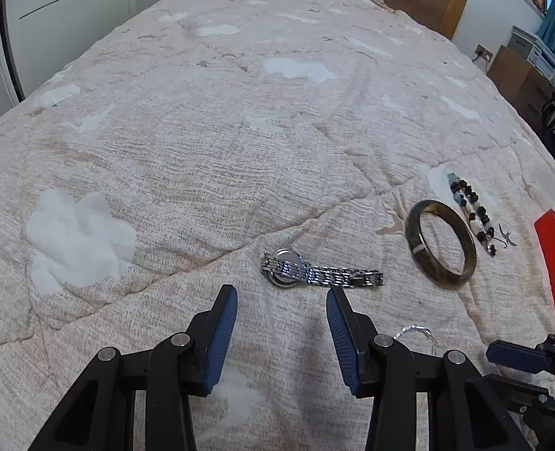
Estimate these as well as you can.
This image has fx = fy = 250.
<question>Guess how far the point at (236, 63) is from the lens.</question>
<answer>approx. 11.8 inches</answer>
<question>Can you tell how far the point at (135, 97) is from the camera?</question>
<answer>approx. 8.4 inches</answer>
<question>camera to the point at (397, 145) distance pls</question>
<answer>approx. 9.2 inches</answer>
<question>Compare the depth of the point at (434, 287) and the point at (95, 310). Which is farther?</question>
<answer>the point at (434, 287)</answer>
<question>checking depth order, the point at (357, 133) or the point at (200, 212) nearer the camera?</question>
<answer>the point at (200, 212)</answer>
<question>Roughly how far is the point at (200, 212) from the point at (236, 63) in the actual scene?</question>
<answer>approx. 10.4 inches</answer>
